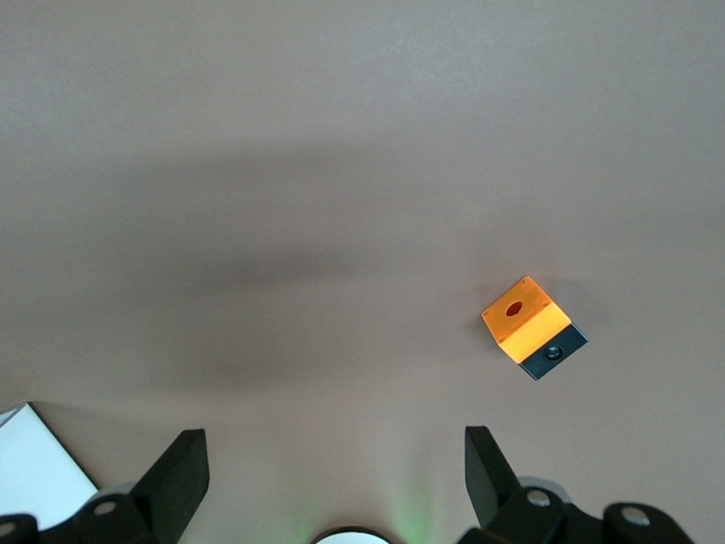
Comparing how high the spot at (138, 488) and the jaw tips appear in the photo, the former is lower.
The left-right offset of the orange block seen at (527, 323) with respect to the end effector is 7.0 inches to the right.
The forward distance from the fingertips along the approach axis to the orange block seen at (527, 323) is 10.9 inches.
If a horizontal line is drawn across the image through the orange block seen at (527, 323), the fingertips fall below it.
